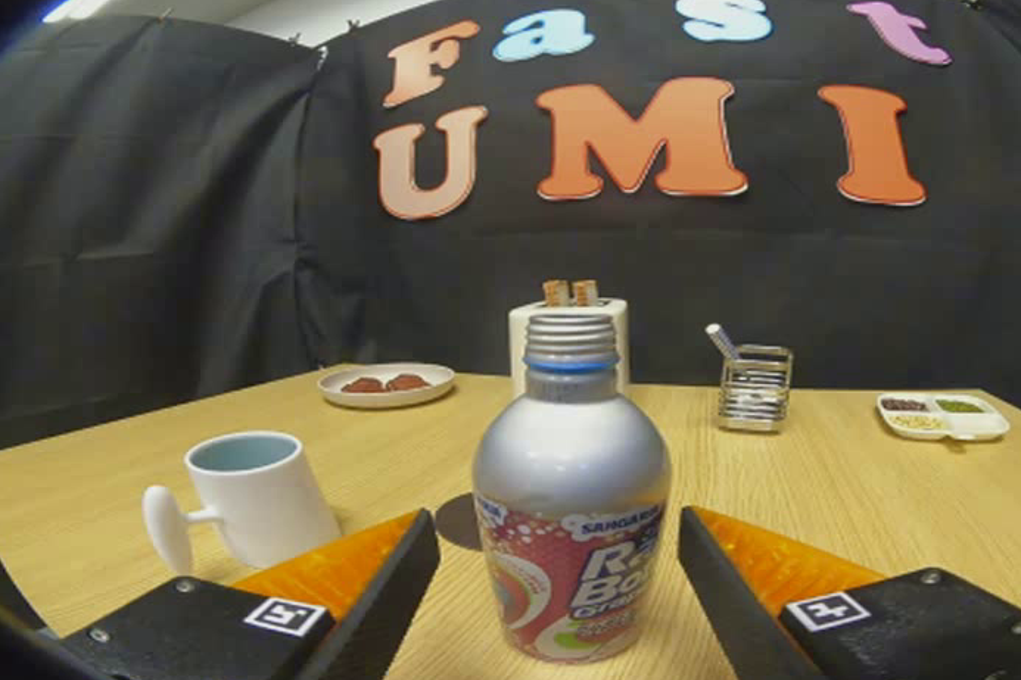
### Is the silver bottle narrow enough for the fingers, given they open to 9.2 centimeters?
Yes.

### Would a robot that picked up the small divided dish near [943, 415] and carried it to the white cup need to move it farther from the camera or closer to the camera?
closer

### Given the small divided dish near [943, 415], is the dark round coaster near [458, 523] left or right of it in the image?
left

